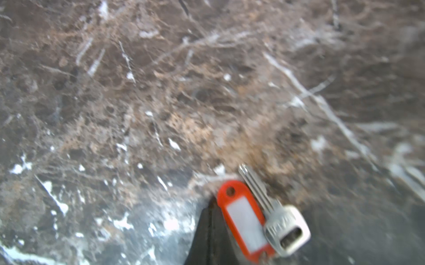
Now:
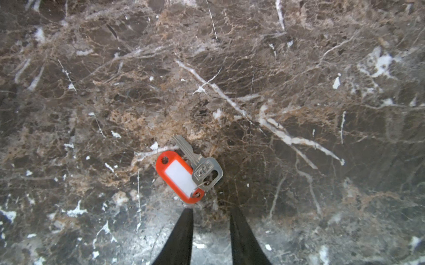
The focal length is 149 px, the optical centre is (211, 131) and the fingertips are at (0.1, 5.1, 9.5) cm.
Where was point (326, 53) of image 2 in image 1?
out of view
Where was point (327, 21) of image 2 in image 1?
out of view
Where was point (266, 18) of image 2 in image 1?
out of view
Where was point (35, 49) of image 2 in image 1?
[98, 27]
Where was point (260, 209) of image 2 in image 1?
out of view
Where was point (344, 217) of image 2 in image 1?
out of view
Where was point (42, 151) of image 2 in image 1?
[95, 147]
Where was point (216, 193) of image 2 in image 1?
[298, 257]
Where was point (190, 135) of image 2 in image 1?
[270, 167]
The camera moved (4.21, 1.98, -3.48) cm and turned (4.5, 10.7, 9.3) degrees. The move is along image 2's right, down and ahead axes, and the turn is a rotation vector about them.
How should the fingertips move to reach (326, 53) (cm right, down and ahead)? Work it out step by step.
Same point in image 1: out of view, so can't triangulate
Depth ≈ 13.9 cm
Right of the camera ≈ 10.7 cm
Down from the camera ≈ -6.8 cm
From the fingertips = (right, down, depth) − fingertips = (10.7, -6.8, 13.9) − (0.1, 5.1, 9.5) = (10.6, -11.9, 4.4) cm
Between the fingers? no
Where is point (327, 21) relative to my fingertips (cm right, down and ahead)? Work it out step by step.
Same point in image 1: out of view, so can't triangulate
Depth ≈ 14.2 cm
Right of the camera ≈ 11.1 cm
Down from the camera ≈ -9.8 cm
From the fingertips = (right, down, depth) − fingertips = (11.1, -9.8, 14.2) − (0.1, 5.1, 9.5) = (11.0, -14.9, 4.7) cm
Between the fingers? no
